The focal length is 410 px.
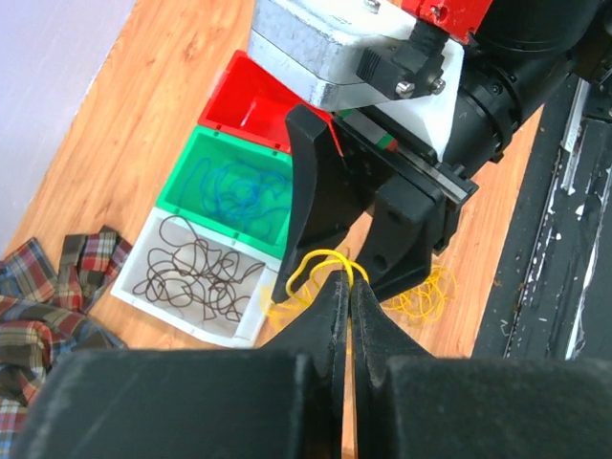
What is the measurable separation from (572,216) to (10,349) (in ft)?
2.464

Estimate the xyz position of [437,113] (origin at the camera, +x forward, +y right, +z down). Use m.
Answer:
(0.157, 0.051, -0.045)

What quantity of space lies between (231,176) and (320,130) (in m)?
0.454

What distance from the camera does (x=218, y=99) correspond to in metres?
0.572

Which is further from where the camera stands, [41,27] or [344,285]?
[41,27]

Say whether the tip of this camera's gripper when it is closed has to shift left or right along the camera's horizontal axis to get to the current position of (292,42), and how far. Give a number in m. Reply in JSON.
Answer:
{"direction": "left", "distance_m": 0.020}

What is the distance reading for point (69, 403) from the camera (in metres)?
0.034

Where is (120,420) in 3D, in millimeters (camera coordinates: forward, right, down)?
(33, -14, 14)

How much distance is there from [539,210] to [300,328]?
50.3 cm

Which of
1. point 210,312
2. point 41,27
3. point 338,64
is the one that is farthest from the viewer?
point 41,27

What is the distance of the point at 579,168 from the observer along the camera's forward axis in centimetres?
49.2

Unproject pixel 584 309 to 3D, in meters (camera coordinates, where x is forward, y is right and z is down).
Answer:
(0.448, 0.327, 0.094)

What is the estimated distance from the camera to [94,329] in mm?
596

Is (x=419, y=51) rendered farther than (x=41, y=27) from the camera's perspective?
No

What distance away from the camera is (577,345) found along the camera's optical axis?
0.440 m

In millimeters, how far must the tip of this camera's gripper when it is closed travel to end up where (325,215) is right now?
78

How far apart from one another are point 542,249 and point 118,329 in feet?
1.903

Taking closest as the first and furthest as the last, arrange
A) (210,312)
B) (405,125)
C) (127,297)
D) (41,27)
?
(405,125) < (127,297) < (210,312) < (41,27)

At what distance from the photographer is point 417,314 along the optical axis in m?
0.502

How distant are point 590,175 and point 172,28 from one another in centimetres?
68.8

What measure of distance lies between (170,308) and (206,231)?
0.362 ft

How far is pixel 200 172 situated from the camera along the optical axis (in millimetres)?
589

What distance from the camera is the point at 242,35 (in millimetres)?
684

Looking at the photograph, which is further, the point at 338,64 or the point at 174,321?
the point at 174,321

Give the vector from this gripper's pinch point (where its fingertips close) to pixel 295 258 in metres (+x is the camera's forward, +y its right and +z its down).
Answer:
(0.081, -0.021, -0.004)

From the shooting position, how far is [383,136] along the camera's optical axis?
16.7cm

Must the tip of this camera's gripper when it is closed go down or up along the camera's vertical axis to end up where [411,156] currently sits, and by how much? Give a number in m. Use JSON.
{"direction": "up", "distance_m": 0.050}
